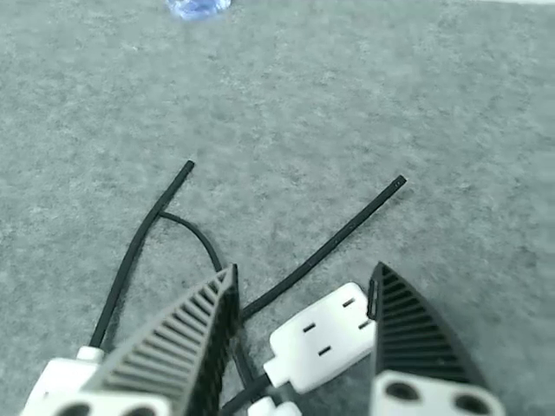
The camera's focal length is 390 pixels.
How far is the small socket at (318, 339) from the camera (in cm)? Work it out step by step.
True size ≈ 3.1 cm
Endpoints: (300, 311), (339, 372)
Size in pixels = sqrt((339 - 300)^2 + (372 - 311)^2) = 72 px
Depth = focal length * true size / size in pixels = 390 * 3.1 / 72 = 16.8 cm
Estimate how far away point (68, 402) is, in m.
0.07
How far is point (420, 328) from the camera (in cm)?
9.4
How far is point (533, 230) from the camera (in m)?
0.22
